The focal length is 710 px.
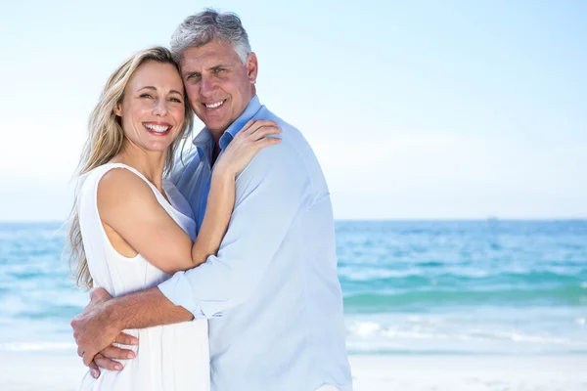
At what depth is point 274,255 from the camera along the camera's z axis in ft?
7.82

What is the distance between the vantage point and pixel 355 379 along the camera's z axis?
6.79m

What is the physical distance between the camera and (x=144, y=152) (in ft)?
8.89

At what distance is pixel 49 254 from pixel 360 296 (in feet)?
33.9

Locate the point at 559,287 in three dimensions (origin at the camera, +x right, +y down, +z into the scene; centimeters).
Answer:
(546, 190, 1459)

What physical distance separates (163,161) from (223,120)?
0.30 meters

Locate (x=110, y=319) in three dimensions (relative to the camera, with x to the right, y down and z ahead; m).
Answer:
(-0.59, 0.40, 2.29)

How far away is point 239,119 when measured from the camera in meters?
2.66

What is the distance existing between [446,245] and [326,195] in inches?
858

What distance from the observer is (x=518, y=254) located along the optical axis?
853 inches

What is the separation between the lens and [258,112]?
268cm

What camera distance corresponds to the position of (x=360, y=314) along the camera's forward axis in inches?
463

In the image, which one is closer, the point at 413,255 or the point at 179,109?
the point at 179,109

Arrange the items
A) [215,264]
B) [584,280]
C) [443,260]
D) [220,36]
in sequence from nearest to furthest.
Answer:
1. [215,264]
2. [220,36]
3. [584,280]
4. [443,260]

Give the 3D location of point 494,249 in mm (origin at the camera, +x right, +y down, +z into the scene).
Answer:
(6365, 1719, 22469)

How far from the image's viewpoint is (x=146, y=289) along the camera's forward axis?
2.27 m

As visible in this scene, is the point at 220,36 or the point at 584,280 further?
the point at 584,280

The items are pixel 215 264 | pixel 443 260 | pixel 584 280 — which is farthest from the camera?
pixel 443 260

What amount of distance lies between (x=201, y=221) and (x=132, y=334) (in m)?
0.53

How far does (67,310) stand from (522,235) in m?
21.4

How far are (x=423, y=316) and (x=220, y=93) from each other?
938 centimetres

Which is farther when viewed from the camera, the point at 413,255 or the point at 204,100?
the point at 413,255

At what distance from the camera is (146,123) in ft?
8.68
